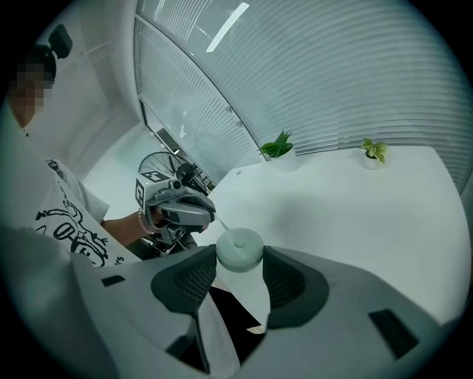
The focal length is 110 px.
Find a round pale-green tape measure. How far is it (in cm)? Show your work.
Pixel: (239, 249)
Endpoints: (240, 227), (240, 272)
Span in pixels = 272 - 227 = 45 px
Real span ≈ 4.7 cm
Distance from the camera = focal length × real span / span in pixels = 110 × 4.7 / 45 = 11.5 cm
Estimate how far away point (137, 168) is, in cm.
188.1
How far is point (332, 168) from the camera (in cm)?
31.5
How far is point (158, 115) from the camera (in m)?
1.164
